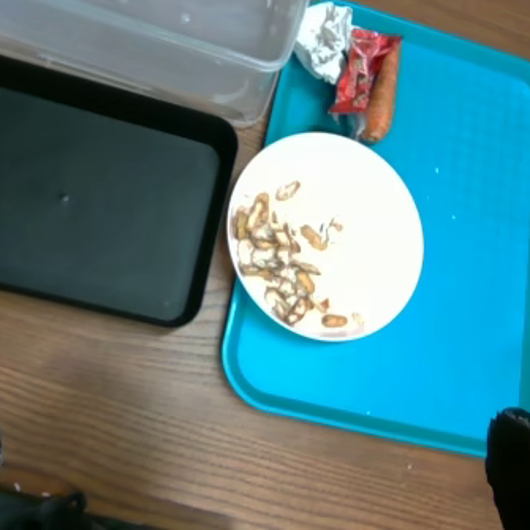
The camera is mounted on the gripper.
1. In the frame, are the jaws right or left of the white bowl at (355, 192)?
left
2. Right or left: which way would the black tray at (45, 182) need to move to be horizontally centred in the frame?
right
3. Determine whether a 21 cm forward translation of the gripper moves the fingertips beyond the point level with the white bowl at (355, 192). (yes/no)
No
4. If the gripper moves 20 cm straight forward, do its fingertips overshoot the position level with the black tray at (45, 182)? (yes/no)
No
